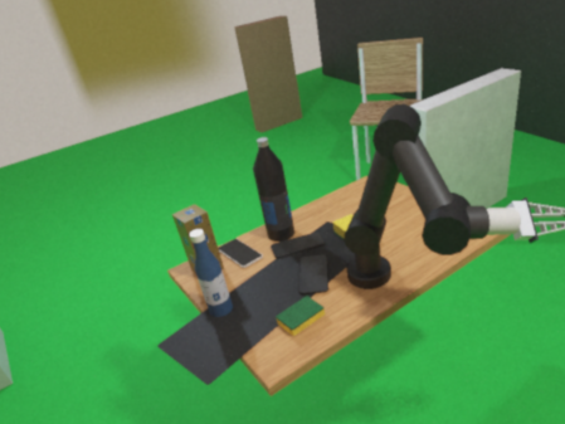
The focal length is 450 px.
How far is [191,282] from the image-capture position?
127.4 centimetres

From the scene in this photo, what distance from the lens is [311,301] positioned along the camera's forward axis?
3.530 ft

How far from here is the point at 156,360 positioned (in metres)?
2.003

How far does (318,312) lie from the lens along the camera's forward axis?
1046mm

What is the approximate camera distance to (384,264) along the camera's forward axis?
1135 millimetres

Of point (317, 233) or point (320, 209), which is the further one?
point (320, 209)

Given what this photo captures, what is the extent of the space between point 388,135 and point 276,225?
1.785 feet

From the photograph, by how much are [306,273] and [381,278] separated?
20.9 centimetres

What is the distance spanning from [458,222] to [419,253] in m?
0.427

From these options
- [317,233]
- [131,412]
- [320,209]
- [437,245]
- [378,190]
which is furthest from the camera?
[131,412]

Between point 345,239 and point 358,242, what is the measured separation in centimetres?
3.1

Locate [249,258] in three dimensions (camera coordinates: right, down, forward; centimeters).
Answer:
(-9.4, 13.7, 131.5)

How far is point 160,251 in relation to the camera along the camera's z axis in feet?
9.275

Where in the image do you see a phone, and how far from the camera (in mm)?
(297, 244), 1334 mm

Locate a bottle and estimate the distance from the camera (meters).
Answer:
[210, 277], 1.065 meters

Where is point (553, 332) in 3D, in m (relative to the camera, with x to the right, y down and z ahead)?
(1.097, 0.489, 1.737)

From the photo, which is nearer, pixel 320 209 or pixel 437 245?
pixel 437 245

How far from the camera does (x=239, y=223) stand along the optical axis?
296.4cm

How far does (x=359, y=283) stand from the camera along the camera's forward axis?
1113 mm
